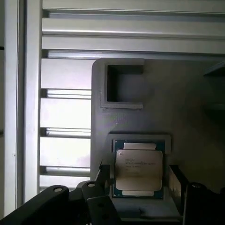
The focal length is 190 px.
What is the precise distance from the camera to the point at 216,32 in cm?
17.6

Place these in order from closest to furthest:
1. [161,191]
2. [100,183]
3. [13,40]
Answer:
[100,183] → [161,191] → [13,40]

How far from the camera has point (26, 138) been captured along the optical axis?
0.639ft

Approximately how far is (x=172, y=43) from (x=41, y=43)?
13.0 centimetres

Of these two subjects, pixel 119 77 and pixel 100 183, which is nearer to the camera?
pixel 100 183

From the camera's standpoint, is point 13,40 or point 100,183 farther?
point 13,40

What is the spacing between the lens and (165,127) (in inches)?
6.90

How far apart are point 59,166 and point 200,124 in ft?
0.482

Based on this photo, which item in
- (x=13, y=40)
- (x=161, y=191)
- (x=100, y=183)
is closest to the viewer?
(x=100, y=183)

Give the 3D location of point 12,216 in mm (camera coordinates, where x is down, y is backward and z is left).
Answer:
(44, -80, 42)

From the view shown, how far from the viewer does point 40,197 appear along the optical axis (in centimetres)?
9.4

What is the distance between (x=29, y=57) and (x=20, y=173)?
4.70 inches

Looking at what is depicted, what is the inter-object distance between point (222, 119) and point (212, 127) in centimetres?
1.3

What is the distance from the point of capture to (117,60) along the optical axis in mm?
142

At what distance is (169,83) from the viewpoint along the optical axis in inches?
6.86

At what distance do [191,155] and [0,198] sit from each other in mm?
1234

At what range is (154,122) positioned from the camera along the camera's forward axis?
17.6 centimetres

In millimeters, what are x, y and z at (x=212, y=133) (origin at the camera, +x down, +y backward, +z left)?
(21, -172, -97)

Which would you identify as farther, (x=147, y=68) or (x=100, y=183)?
(x=147, y=68)

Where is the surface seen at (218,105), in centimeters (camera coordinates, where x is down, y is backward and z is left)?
(-0.6, -14.0, -8.4)

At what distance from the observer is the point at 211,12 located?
175 millimetres

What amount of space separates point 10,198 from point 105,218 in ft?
0.532

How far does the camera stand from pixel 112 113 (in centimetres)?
17.9
